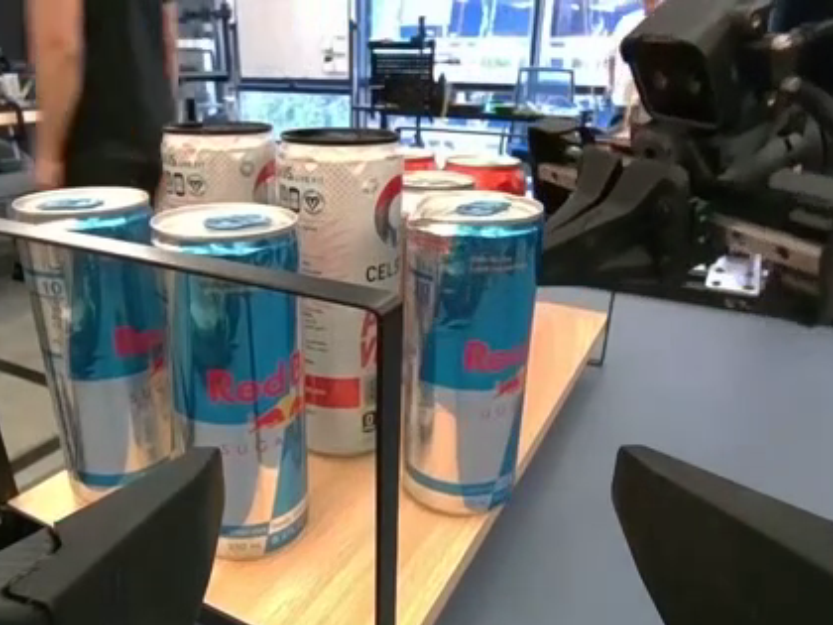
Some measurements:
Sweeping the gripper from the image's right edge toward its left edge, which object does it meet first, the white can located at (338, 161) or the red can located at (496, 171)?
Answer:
the red can
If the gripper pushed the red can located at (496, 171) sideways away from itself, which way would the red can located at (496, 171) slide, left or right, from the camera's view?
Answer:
right
